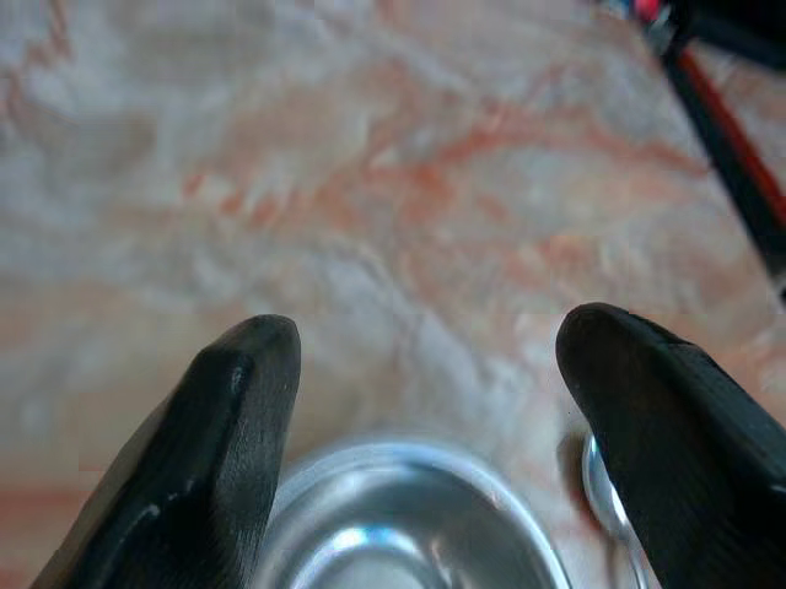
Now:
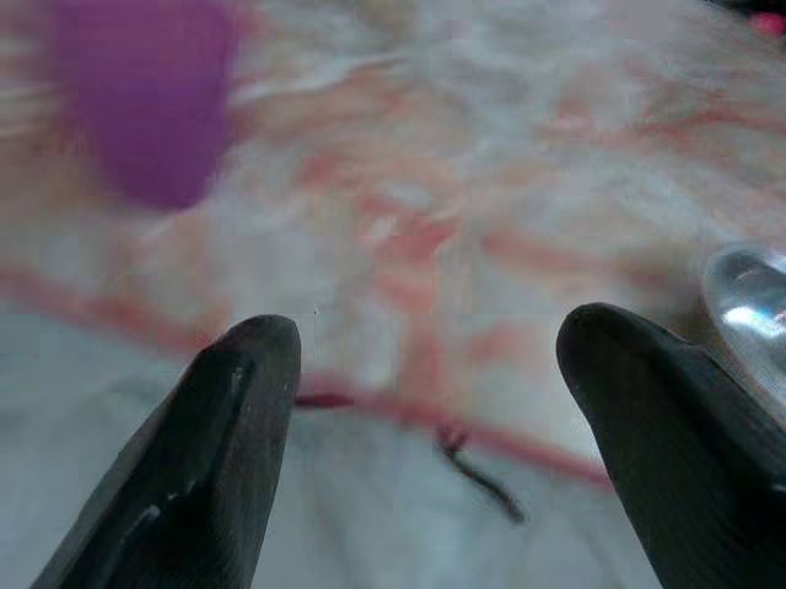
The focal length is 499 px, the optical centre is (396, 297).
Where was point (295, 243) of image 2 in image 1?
out of view
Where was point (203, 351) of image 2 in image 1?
on the gripper
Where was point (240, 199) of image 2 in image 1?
out of view
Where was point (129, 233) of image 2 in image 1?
out of view
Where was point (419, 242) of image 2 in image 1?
out of view
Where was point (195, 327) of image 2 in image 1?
out of view
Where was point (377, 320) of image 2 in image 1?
out of view
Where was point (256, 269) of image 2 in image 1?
out of view
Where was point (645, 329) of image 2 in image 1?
on the gripper
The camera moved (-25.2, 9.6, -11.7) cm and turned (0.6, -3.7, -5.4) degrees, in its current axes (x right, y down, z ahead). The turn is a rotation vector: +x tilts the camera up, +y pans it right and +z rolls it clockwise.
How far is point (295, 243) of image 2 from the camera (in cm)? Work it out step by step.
Same point in image 1: out of view, so can't triangulate
Estimated depth ≈ 22.8 cm
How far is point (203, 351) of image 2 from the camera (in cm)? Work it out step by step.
Same point in image 1: it moves with the camera, so can't triangulate
Estimated depth ≈ 7.5 cm
